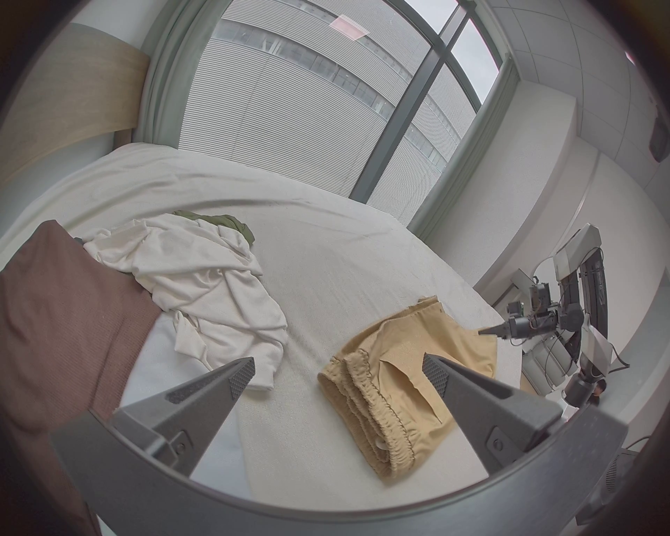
Input: In this picture, how far from the camera is the surface at [474, 169] in centimeters? A rough figure will do.
Output: 152
Input: hey which is further back, the surface at [236, 226] or the surface at [259, 302]
Output: surface at [236, 226]
Input: Let me know whether the surface at [321, 304] is farther from the camera than 21 cm.
Output: yes
Input: How far does the surface at [337, 157] lie from the point of view of this shot in centimeters? A rough figure will do.
Output: 122
Input: How far does the camera sit from the surface at [366, 407] in centimeters? A rough figure will do.
Output: 16
Input: What's the range from the camera to the surface at [242, 304] in centimeters? A rough figure will do.
Output: 19
